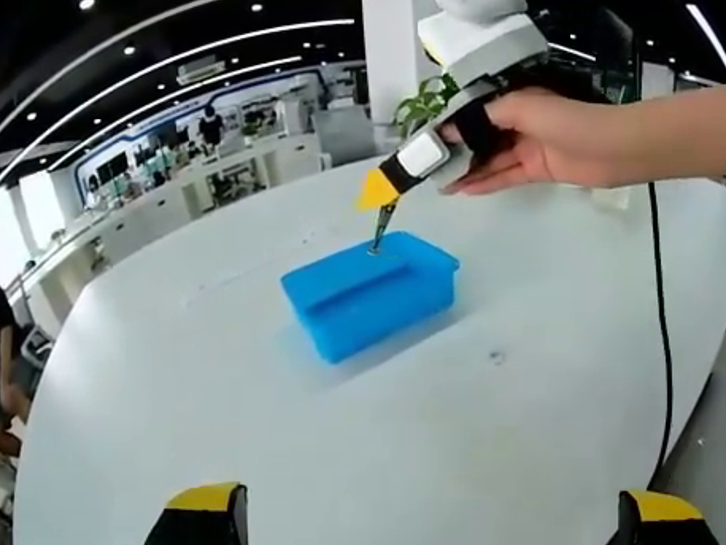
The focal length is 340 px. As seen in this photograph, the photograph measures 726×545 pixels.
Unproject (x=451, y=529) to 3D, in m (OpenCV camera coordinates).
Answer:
(0.049, 0.162, 0.161)

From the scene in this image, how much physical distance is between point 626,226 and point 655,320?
297mm

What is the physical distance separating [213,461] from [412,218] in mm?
499

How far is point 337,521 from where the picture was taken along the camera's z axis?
18.3 centimetres

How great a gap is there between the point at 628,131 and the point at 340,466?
0.968 feet

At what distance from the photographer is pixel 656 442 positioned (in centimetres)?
15.9

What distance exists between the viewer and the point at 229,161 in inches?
101.33

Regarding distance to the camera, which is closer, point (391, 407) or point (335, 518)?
point (335, 518)

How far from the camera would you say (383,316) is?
32.4 centimetres

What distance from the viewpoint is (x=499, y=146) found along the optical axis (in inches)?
8.69

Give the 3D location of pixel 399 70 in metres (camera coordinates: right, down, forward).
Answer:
(0.239, -2.016, 2.894)

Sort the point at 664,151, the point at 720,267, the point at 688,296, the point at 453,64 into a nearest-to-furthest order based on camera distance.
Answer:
the point at 664,151
the point at 453,64
the point at 688,296
the point at 720,267

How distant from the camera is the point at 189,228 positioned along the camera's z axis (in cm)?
92.1

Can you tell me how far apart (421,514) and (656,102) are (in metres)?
0.301

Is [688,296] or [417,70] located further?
[417,70]

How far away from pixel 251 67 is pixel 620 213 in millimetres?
5525

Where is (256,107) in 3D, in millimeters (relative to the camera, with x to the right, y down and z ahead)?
(-1803, -2652, 4737)

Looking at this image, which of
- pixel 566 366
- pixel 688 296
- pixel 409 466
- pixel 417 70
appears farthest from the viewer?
pixel 417 70

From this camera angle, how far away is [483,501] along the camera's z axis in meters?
0.172

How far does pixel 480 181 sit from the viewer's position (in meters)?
0.246

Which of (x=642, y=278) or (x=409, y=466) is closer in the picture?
(x=409, y=466)

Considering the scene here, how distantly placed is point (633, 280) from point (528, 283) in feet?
0.514

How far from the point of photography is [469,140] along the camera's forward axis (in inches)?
8.07
